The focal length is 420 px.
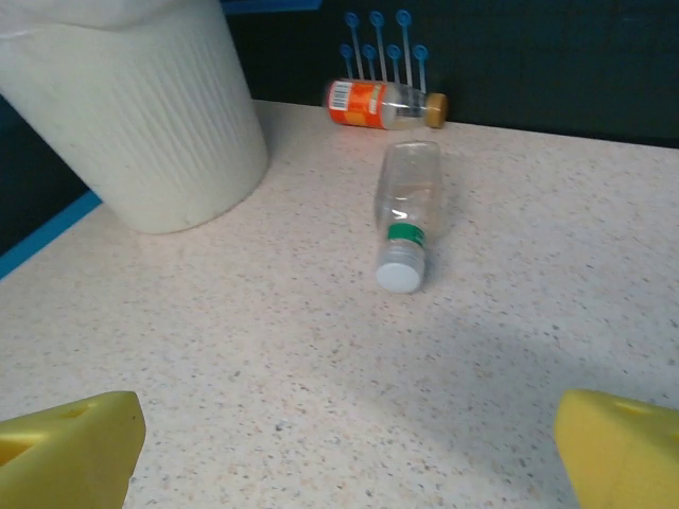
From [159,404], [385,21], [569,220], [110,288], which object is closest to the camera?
[159,404]

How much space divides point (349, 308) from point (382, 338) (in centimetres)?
4.5

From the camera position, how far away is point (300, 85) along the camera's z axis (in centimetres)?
64.1

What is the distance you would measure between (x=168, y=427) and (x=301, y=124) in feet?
1.485

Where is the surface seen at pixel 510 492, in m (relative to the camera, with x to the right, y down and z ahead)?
(0.102, 0.140, 0.246)

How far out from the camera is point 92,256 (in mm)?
514

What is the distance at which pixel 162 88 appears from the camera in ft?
1.277

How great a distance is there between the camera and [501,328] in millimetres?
322

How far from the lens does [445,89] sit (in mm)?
514

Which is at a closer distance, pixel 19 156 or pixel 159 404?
pixel 159 404

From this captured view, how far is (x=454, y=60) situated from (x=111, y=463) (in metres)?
0.518

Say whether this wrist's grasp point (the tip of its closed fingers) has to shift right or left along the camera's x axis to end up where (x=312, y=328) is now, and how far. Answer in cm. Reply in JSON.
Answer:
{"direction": "left", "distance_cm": 2.6}

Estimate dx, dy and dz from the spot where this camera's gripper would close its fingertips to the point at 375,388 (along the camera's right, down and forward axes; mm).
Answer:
(24, 63, 218)

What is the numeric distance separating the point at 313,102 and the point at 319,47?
0.305ft

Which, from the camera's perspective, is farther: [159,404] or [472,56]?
[472,56]

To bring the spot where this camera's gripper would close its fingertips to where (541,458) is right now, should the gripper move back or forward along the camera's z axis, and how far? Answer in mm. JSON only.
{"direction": "forward", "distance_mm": 162}

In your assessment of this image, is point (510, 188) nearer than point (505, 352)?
No

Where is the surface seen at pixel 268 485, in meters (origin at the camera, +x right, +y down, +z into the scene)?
(-0.049, 0.154, 0.281)

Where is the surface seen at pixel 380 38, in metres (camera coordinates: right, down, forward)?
(0.049, -0.274, 0.514)

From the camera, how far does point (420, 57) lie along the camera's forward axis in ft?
1.650

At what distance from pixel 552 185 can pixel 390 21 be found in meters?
0.270

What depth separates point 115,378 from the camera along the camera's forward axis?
0.374 meters

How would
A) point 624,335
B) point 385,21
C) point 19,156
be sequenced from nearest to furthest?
1. point 624,335
2. point 385,21
3. point 19,156

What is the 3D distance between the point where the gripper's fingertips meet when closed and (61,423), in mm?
55

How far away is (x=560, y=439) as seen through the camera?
0.092 meters

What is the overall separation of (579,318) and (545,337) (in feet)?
0.102

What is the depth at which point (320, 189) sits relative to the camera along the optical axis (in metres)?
0.499
